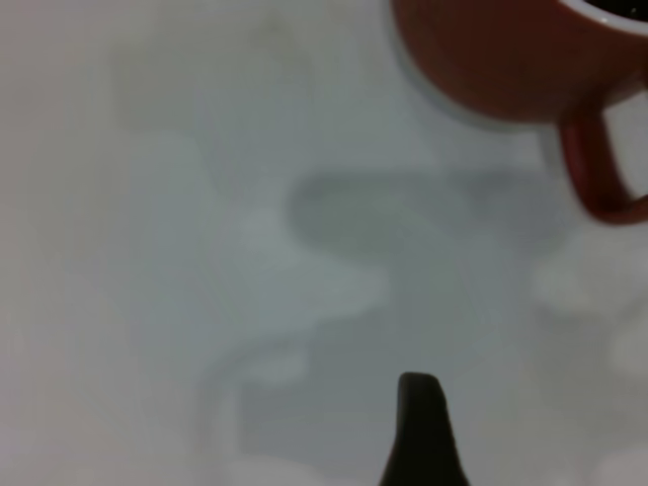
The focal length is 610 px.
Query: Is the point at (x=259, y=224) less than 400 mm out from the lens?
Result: yes
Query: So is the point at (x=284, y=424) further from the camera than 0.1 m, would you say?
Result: yes
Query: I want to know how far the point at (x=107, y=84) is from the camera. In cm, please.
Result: about 22.2 cm
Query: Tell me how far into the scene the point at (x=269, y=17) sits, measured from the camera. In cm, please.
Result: about 22.4 cm
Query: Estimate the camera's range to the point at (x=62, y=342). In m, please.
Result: about 0.223 m
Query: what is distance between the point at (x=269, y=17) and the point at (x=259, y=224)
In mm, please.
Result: about 75 mm
